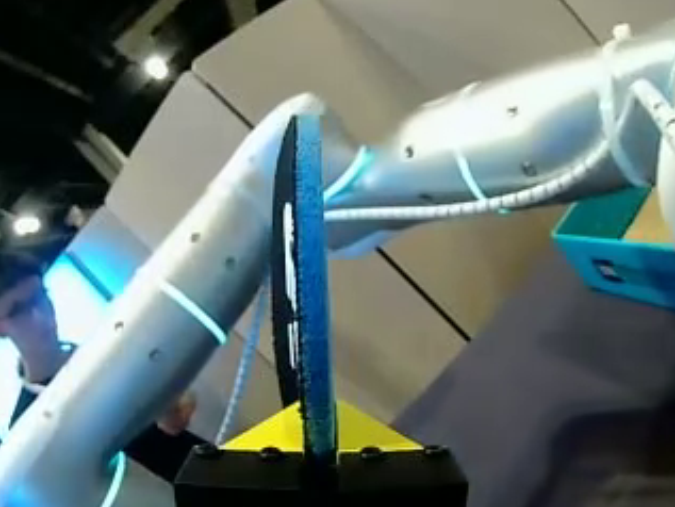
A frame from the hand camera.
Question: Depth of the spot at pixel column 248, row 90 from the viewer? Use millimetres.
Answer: About 1585 mm

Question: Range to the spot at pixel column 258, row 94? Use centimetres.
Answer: About 159.8 cm

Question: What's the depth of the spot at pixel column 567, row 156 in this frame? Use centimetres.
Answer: About 22.6 cm

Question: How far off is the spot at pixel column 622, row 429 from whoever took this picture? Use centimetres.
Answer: About 48.0 cm

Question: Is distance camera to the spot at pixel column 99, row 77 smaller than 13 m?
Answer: Yep

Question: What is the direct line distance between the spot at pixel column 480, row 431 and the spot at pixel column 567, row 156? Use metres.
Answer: About 0.633 m

